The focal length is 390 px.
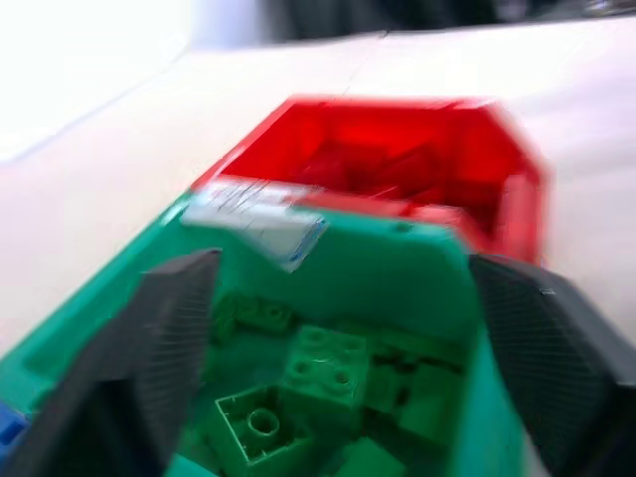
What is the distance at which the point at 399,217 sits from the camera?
0.165m

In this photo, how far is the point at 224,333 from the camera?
0.697 feet

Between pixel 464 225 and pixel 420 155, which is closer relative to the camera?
pixel 464 225

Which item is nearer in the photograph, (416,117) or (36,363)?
(36,363)

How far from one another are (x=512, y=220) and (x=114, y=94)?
58.2 cm

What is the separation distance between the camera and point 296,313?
0.707 ft

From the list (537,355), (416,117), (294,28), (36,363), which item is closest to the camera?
(537,355)

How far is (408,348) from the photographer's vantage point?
0.606 ft

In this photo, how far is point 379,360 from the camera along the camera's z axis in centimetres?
18.6

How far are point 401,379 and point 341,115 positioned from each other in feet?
0.588

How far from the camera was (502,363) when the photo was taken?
3.34 inches

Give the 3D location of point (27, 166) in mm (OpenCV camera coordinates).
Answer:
(-362, -92, 483)

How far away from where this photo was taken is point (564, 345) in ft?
0.216

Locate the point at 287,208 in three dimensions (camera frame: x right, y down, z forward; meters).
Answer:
(-0.014, -0.015, 0.186)

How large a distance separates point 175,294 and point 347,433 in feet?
0.405

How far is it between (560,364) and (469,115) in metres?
0.203

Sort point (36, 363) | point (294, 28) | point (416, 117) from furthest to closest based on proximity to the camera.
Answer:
point (294, 28), point (416, 117), point (36, 363)

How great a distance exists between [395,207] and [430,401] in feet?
0.277

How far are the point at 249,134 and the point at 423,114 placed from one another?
11.3cm

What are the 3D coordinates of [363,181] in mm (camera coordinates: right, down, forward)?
(32, -42, 281)

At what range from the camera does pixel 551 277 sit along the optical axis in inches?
3.01

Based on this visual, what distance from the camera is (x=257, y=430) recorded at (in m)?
0.162

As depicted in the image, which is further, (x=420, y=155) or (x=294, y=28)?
(x=294, y=28)
